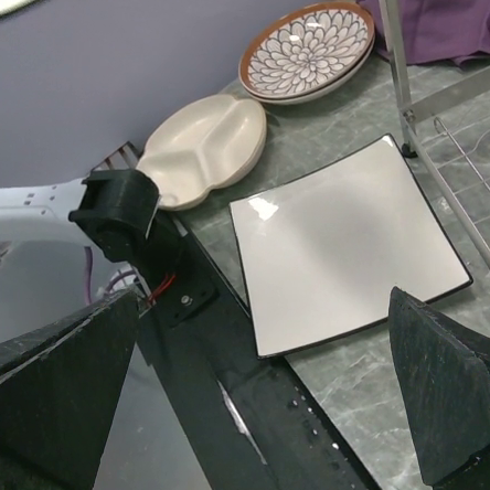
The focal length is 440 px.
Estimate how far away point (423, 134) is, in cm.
52.3
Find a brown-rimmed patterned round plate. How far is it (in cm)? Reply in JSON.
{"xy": [309, 48], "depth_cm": 66.6}
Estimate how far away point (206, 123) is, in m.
0.67
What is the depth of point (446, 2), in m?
0.56
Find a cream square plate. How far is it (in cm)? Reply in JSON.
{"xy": [351, 232], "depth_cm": 46.8}
